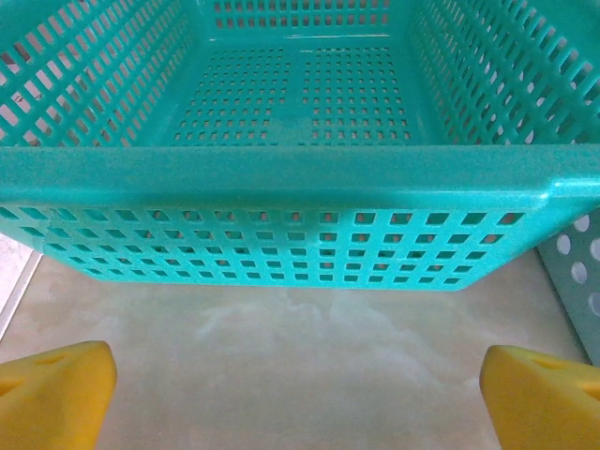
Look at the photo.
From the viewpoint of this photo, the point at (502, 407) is 0.086 meters away.
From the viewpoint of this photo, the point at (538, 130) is 0.146 meters away.
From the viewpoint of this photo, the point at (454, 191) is 0.073 meters away.
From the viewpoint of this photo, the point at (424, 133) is 0.253 meters away.
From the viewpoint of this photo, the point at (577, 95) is 0.128 meters away.
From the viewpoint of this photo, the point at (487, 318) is 0.165 meters away.
